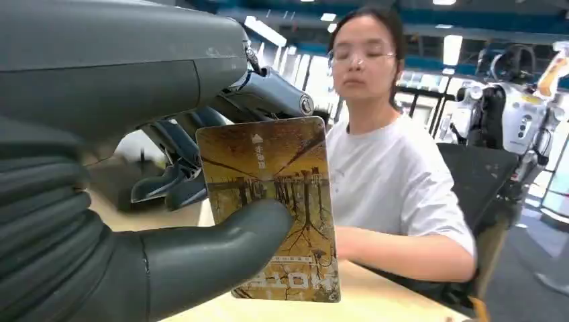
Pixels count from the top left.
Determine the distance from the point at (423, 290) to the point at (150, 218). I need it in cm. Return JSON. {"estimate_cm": 49.2}
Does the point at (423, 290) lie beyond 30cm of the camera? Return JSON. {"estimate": true}
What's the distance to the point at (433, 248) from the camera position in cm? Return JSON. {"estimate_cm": 47.3}
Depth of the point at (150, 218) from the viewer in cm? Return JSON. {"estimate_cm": 46.9}
